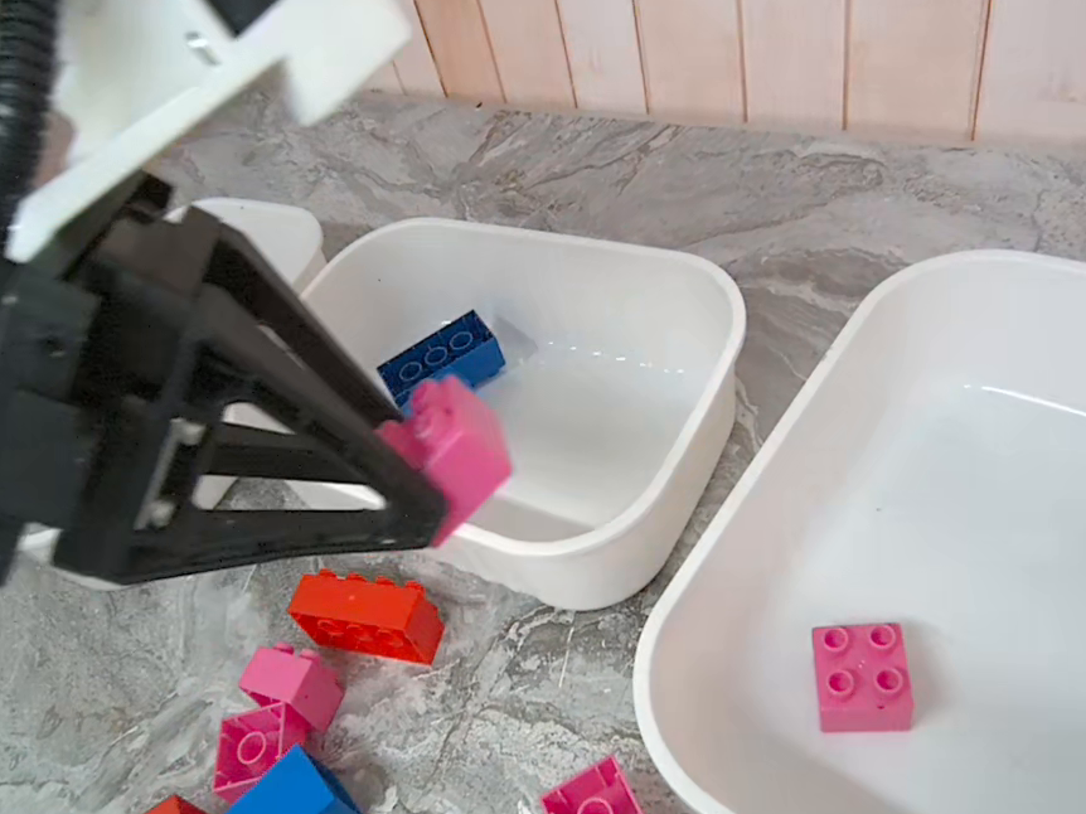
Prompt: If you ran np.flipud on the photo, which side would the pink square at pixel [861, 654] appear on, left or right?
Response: right

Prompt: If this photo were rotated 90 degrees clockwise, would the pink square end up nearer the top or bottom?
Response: bottom

